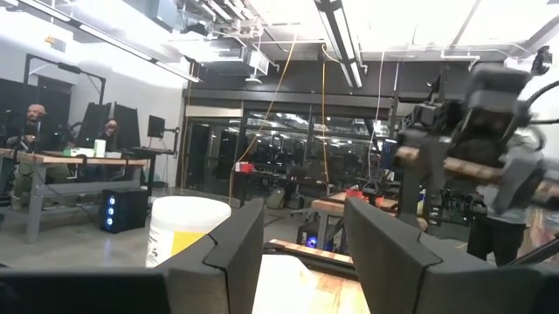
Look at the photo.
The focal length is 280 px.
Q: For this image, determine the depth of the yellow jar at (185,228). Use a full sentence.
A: The photo places the yellow jar at (185,228) at a depth of 0.35 metres.
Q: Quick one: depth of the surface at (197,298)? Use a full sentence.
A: The camera is separated from the surface at (197,298) by 0.04 metres.
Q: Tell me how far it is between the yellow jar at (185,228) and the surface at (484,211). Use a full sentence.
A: The distance from the yellow jar at (185,228) to the surface at (484,211) is 2.05 metres.
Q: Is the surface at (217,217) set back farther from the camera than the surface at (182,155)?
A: no
